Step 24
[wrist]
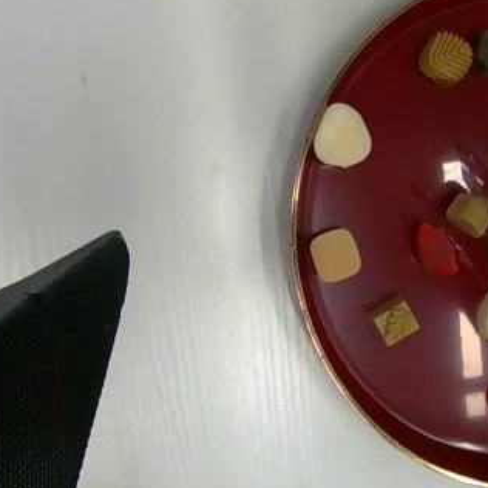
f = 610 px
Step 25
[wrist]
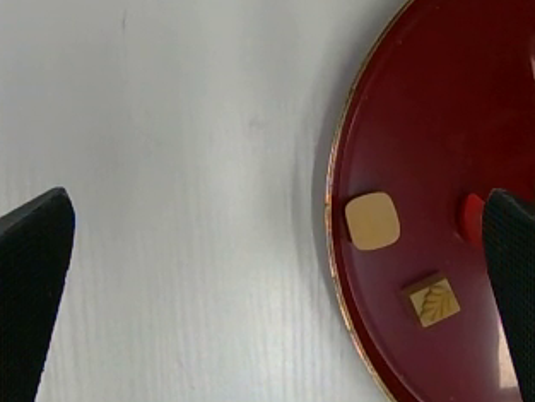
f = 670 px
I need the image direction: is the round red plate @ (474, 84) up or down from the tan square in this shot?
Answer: up
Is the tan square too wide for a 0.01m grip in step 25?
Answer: yes
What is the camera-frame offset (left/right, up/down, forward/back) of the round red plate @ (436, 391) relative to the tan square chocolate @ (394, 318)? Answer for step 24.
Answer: right: 0.027m, then down: 0.047m, then forward: 0.018m
